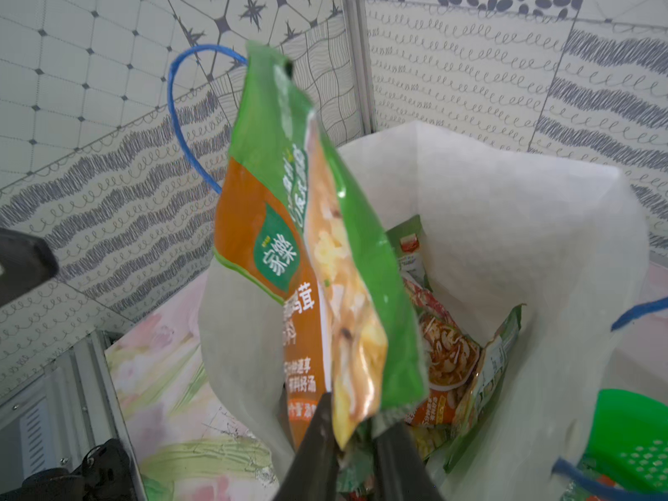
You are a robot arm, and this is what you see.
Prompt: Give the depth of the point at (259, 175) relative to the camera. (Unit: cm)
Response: I'd say 11.2 centimetres.

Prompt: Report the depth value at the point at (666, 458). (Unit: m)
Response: Close to 0.240 metres.

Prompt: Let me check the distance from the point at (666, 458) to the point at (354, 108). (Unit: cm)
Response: 74.2 centimetres

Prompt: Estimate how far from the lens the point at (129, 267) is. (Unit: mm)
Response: Estimated at 533 millimetres.

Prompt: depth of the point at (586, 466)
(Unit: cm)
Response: The depth is 29.1 centimetres.

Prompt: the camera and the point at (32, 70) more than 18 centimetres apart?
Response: Yes

